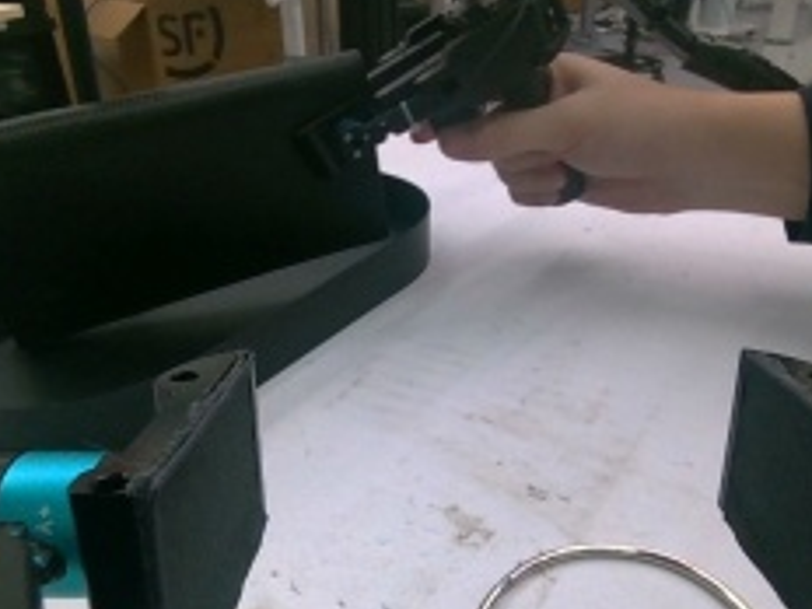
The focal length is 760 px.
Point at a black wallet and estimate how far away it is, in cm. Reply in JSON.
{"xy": [131, 201], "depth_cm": 33.5}
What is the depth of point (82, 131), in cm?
31.2
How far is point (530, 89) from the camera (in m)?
0.357
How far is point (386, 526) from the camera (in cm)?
26.0
